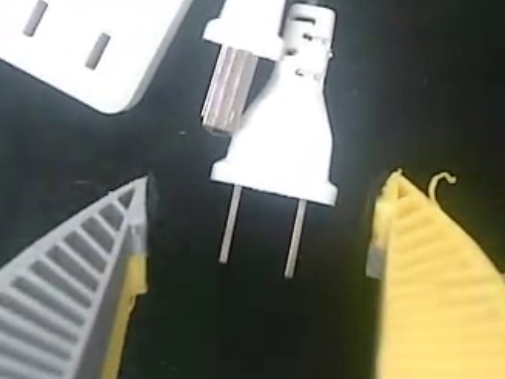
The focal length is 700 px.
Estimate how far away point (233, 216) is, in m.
0.139
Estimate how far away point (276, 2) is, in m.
0.123
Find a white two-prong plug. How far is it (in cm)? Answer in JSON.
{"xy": [279, 153], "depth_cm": 12.8}
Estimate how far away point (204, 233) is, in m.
0.142
